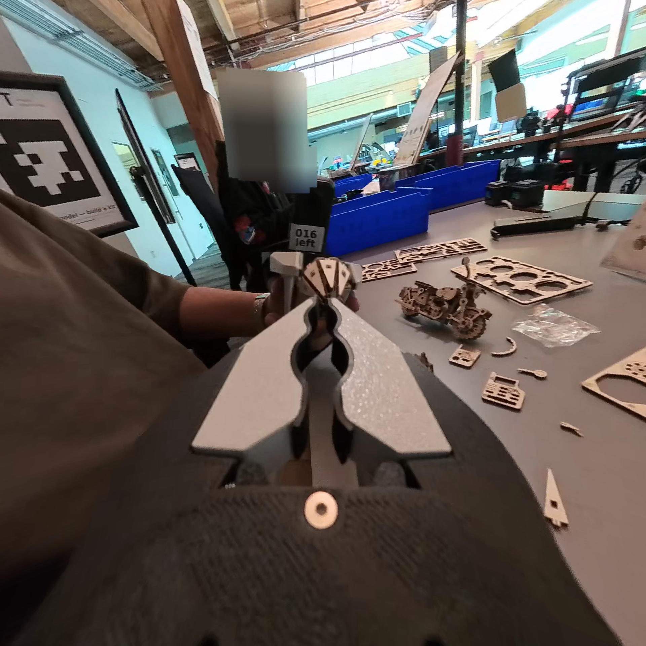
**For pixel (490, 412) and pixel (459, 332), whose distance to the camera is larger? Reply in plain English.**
Out of pixel (490, 412) and pixel (459, 332), the one further from the camera is pixel (459, 332).

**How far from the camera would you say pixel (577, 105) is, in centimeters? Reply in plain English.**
Pixel (577, 105) sits 222.5 cm from the camera.

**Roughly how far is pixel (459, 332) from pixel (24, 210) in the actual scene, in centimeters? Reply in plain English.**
The segment joining pixel (459, 332) and pixel (24, 210) has a length of 50.1 cm.

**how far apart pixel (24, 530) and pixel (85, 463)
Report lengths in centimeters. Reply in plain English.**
As the crow flies, pixel (24, 530) to pixel (85, 463) is 4.2 cm.

